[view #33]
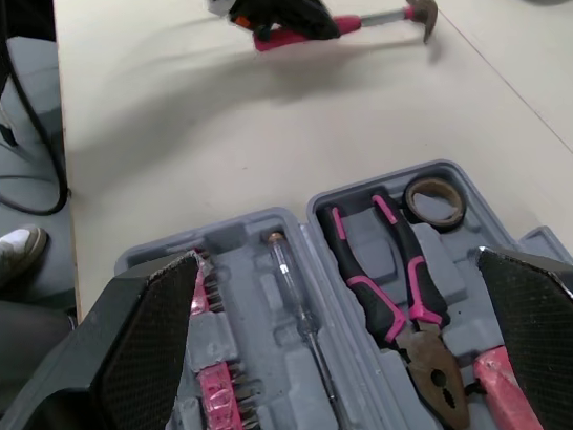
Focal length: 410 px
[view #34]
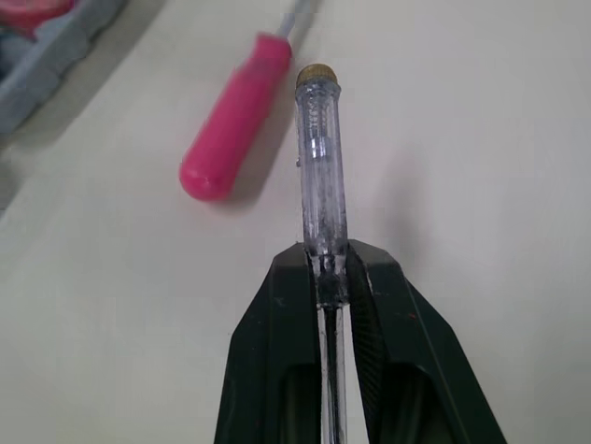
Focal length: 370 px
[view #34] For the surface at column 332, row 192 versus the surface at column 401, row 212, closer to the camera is the surface at column 332, row 192.
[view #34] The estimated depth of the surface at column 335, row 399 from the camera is 0.087 m.
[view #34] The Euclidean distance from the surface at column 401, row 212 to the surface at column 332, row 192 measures 0.070 m.
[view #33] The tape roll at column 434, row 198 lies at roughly 0.295 m from the camera.
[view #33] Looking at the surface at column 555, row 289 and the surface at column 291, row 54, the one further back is the surface at column 291, row 54.
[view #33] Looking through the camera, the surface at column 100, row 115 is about 0.376 m away.
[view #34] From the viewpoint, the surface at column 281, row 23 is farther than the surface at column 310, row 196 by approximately 0.092 m.
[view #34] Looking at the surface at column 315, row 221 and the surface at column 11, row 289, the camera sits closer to the surface at column 315, row 221.
